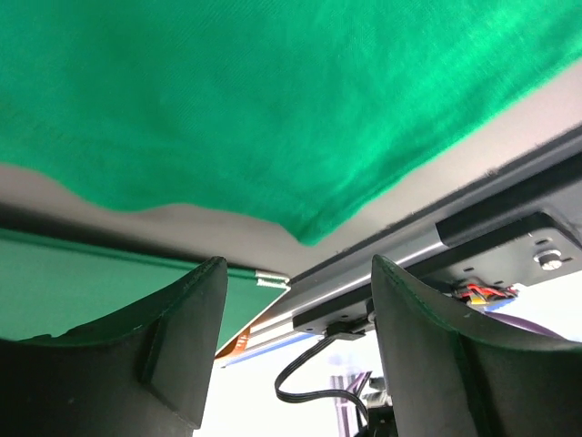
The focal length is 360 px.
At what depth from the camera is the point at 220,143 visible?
0.12m

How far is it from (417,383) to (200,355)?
0.06 meters

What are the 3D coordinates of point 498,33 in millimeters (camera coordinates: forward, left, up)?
(90, -52, 48)

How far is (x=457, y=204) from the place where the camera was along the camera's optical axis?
177 millimetres

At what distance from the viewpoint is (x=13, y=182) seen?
12.7 cm

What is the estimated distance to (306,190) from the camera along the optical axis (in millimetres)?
143

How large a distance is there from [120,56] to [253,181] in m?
0.06

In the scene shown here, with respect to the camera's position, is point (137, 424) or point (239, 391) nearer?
point (137, 424)

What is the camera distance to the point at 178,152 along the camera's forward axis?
117mm

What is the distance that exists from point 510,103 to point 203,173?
4.04 inches

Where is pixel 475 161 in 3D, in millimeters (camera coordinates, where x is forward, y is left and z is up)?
(139, -70, 23)

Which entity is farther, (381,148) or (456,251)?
(456,251)

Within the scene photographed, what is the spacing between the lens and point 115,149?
0.11 metres

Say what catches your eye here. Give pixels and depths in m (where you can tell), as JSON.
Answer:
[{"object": "looping black cable", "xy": [310, 396]}, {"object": "silver screw", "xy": [549, 260], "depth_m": 0.210}, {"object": "darker green flat mat", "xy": [81, 278], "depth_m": 0.161}, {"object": "pale grey worktop", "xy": [173, 221], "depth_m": 0.158}, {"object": "bright green cloth t-shirt", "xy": [274, 100], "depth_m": 0.103}]

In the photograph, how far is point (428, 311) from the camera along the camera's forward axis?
86 mm

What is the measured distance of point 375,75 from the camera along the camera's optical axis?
9.9 centimetres

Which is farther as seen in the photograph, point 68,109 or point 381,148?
point 381,148

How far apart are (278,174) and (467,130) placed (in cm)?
6.6
